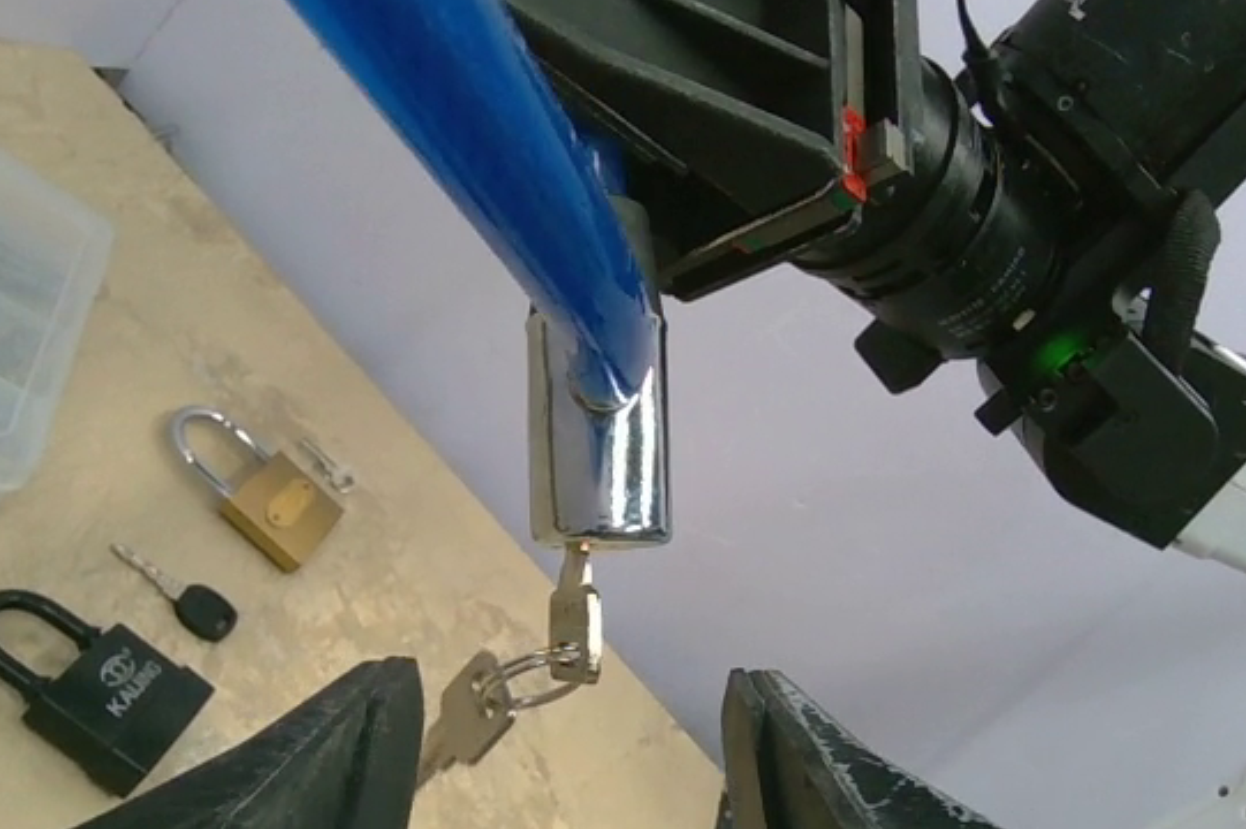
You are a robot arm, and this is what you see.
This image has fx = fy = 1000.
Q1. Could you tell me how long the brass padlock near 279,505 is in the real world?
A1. 4 inches.

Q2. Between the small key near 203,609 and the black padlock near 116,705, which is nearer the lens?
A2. The black padlock.

